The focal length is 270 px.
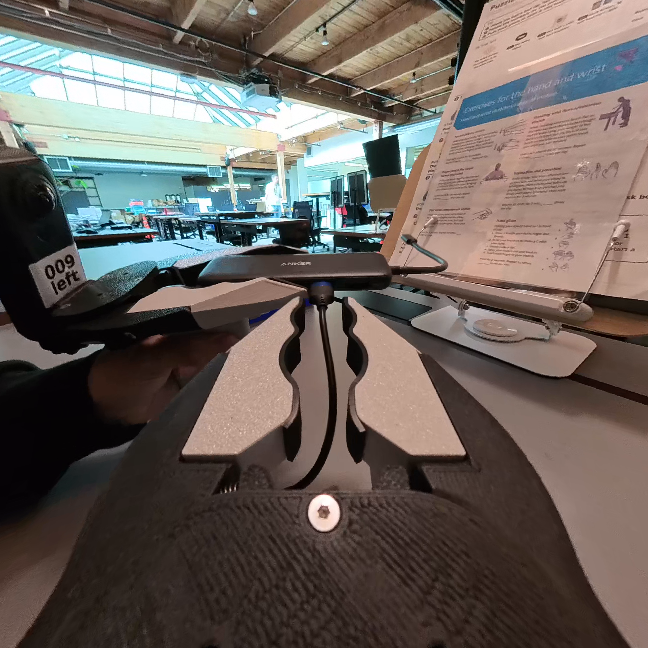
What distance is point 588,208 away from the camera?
0.918 ft

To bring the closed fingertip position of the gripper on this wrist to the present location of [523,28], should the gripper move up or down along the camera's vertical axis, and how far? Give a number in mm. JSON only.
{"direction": "up", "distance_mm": 392}

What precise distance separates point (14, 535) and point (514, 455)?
0.991ft

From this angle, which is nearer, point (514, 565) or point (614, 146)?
point (514, 565)

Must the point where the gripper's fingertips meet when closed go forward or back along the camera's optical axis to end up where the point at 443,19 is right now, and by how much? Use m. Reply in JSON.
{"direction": "forward", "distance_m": 3.964}

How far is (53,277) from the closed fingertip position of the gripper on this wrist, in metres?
0.168

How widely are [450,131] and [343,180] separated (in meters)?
2.873

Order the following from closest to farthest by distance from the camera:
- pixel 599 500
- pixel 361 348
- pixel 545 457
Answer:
pixel 361 348, pixel 599 500, pixel 545 457

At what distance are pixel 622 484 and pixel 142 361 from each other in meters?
0.362

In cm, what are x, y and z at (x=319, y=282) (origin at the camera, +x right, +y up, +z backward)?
(-0.2, 2.5, -16.0)

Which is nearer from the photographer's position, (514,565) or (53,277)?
(514,565)

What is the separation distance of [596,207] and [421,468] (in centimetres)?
36.5

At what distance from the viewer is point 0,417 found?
17.8 centimetres

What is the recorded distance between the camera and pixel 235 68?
462.8cm

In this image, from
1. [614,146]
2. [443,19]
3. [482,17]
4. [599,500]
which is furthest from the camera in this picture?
[443,19]

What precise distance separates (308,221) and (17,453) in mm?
3850

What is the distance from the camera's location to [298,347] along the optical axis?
4.19 inches

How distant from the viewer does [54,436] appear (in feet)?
0.626

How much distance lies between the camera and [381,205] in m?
2.013

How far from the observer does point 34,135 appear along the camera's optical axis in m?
4.779

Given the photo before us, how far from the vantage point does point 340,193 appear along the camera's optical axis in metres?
3.005

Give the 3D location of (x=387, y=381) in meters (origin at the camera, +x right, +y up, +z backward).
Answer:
(0.019, -0.018, -0.082)

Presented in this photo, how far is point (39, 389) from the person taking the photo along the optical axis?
18.8cm

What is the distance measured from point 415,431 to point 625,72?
45.9cm

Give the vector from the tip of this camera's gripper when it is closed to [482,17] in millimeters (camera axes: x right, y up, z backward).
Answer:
(247, 464, -271)

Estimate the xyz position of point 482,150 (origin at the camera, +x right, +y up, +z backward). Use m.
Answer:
(0.215, 0.235, -0.368)

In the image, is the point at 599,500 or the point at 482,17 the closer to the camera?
the point at 599,500
